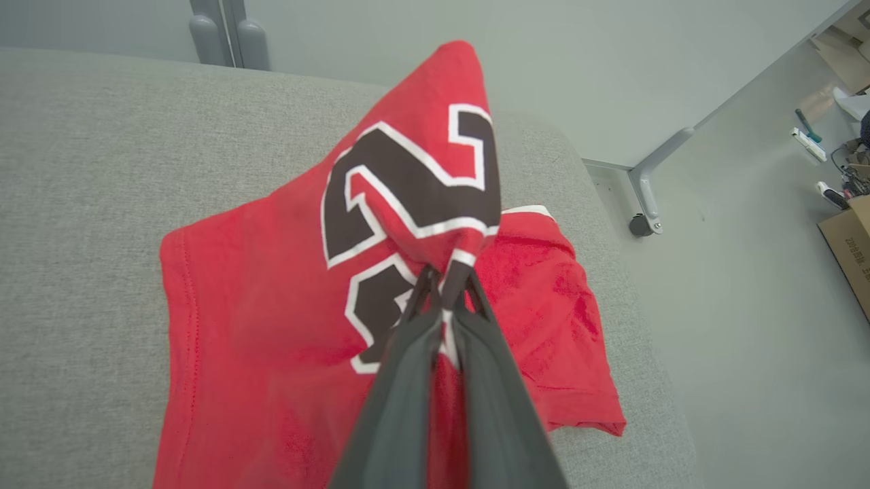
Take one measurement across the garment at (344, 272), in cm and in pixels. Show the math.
True size: about 26.6 cm
Edges: (169, 303), (560, 234)
Size in pixels = sqrt((560 - 169)^2 + (303 - 234)^2) = 397 px
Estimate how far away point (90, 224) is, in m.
0.203
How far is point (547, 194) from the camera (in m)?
0.356
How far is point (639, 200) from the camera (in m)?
0.914
